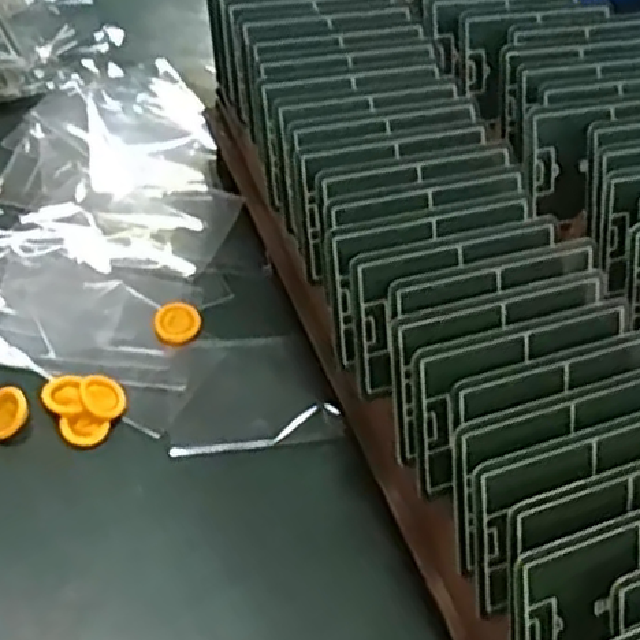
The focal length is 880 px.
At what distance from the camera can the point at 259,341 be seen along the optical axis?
40.8 cm

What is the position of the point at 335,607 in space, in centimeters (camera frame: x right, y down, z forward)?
(0.6, 11.0, 33.6)

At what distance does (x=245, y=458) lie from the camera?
1.206 ft

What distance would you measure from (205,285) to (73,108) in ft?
0.463

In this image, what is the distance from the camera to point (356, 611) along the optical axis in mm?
335

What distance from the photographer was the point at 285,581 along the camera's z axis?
0.340 m

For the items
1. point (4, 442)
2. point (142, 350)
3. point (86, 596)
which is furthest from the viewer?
point (142, 350)

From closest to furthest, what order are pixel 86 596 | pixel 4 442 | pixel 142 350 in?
pixel 86 596 < pixel 4 442 < pixel 142 350

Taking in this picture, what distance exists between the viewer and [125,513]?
34.7 cm

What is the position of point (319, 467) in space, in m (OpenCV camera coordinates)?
(0.000, 0.061, 0.368)

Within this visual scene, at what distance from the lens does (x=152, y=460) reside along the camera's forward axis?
1.188ft

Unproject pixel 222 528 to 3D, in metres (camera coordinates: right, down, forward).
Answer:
(-0.039, 0.083, 0.349)

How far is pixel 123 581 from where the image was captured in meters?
0.330

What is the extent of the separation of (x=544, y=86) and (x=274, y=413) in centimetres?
18.3

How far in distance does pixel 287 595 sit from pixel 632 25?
304 mm

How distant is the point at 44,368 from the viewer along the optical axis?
382mm

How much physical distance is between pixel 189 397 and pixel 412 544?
0.115 m

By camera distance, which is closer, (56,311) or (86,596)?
(86,596)

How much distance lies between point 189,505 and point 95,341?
90mm

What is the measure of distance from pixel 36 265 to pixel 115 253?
36 millimetres

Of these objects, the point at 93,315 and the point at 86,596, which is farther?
the point at 93,315

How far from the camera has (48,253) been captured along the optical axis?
415mm

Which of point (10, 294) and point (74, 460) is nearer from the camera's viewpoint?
point (74, 460)
